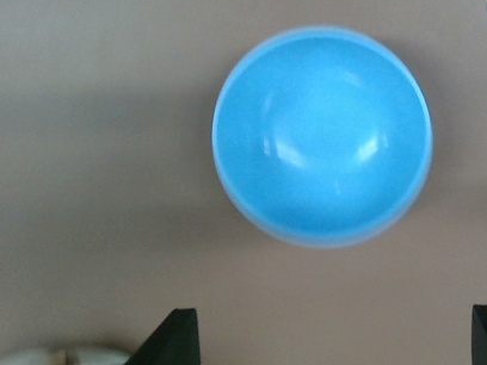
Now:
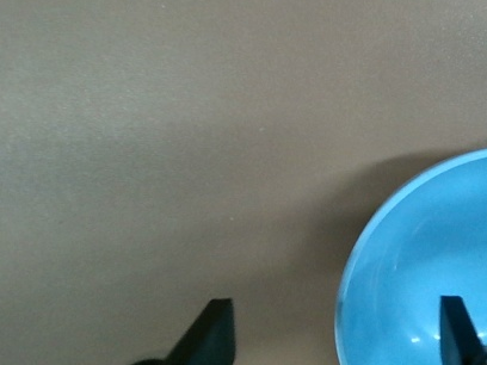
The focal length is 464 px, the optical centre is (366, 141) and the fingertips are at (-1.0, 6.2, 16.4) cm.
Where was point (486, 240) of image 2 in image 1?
[329, 101]
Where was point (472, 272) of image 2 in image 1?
[317, 122]
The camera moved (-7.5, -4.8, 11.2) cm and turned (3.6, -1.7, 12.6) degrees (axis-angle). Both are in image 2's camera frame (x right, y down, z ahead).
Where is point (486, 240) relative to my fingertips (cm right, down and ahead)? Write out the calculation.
Same point in image 1: (329, 101)
Lens distortion: small
Without the rotation = (329, 101) rotated by (-3.6, 1.7, -12.6) degrees = (338, 138)
Parallax in x = 338 - 486 = -148 px
Pixels from centre = 338 - 366 = -28 px
Depth = (focal length * move right - pixels from centre * move ahead) / parallax = (464 * (-7.5) - (-28) * 11.2) / (-148) = (-3480 - (-313.6)) / (-148) = -3166.4 / (-148) = 21.4 cm
Right of the camera = (x - centre x) * depth / focal length = (486 - 366) * 21.4 / 464 = 5.5 cm
Down from the camera = (y - centre y) * depth / focal length = (240 - 141) * 21.4 / 464 = 4.6 cm
Offset = (right, down, depth) - fingertips = (5.5, 4.6, 21.4) - (-1.0, 6.2, 16.4) = (6.5, -1.6, 5.0) cm
If I closed now, would that point be between the fingertips? no
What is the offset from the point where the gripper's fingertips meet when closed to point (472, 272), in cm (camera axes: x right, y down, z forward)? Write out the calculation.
Same point in image 1: (317, 122)
Lens distortion: small
Without the rotation = (317, 122) rotated by (-3.6, 1.7, -12.6) degrees = (331, 161)
Parallax in x = 331 - 472 = -141 px
Pixels from centre = 331 - 366 = -35 px
Depth = (focal length * move right - pixels from centre * move ahead) / parallax = (464 * (-7.5) - (-35) * 11.2) / (-141) = (-3480 - (-392)) / (-141) = -3088 / (-141) = 21.9 cm
Right of the camera = (x - centre x) * depth / focal length = (472 - 366) * 21.9 / 464 = 5.0 cm
Down from the camera = (y - centre y) * depth / focal length = (272 - 141) * 21.9 / 464 = 6.2 cm
Offset = (right, down, depth) - fingertips = (5.0, 6.2, 21.9) - (-1.0, 6.2, 16.4) = (6.0, 0.0, 5.5) cm
If I closed now, would that point be between the fingertips? no
